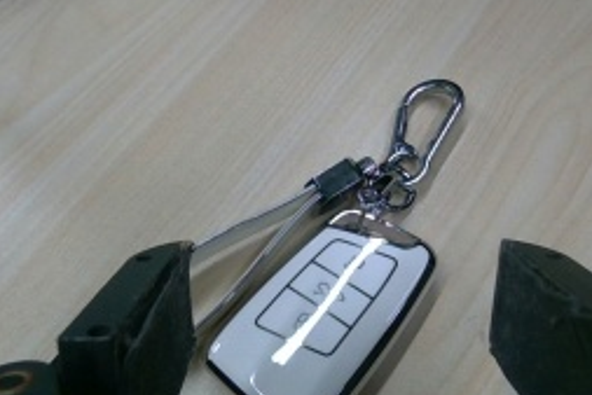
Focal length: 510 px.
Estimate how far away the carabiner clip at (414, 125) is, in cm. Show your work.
Physical size ≈ 1.7 cm
Edge pixels: (397, 116), (440, 140)
Size in the image = √((440 - 397)² + (140 - 116)²) = 49 px
Distance from the camera = focal length × physical size / size in the image = 510 × 1.7 / 49 = 17.7 cm
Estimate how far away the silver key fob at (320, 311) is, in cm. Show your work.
Physical size ≈ 3.7 cm
Edge pixels: (275, 273), (378, 359)
Size in the image = √((378 - 275)² + (359 - 273)²) = 134 px
Distance from the camera = focal length × physical size / size in the image = 510 × 3.7 / 134 = 14.1 cm
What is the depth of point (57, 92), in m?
0.20
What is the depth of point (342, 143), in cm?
18.1
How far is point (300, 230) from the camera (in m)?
0.17
